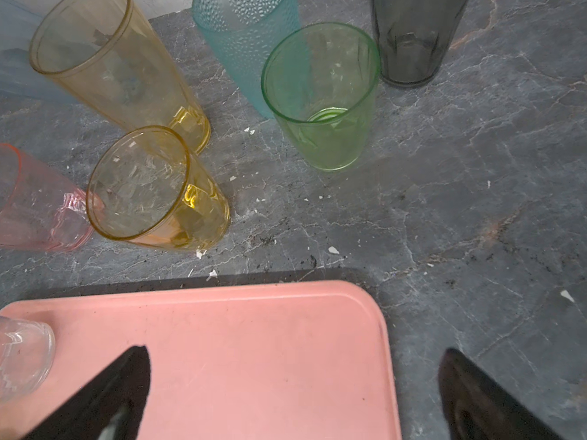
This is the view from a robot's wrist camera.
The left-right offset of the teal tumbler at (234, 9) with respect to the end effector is 47 millimeters to the left.
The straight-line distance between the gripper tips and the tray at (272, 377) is 154 millimeters.
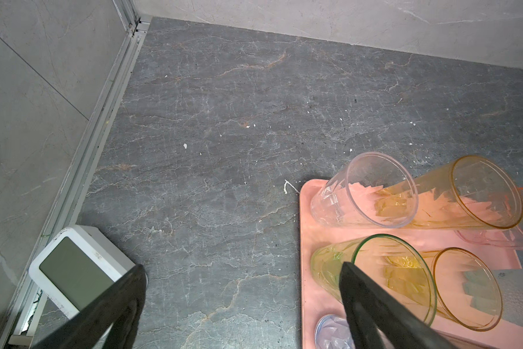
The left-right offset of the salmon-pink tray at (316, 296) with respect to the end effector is 115 millimeters to the right.
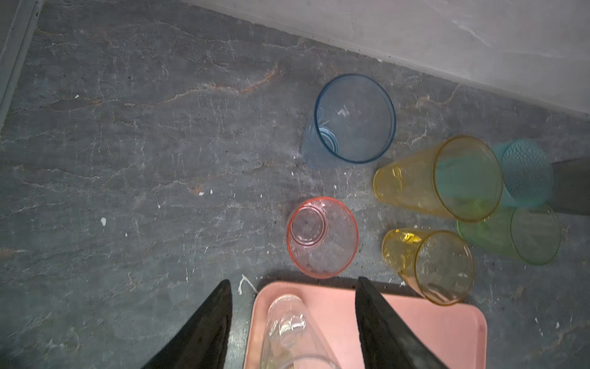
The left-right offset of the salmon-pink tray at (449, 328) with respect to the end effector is 257 millimeters to the right.
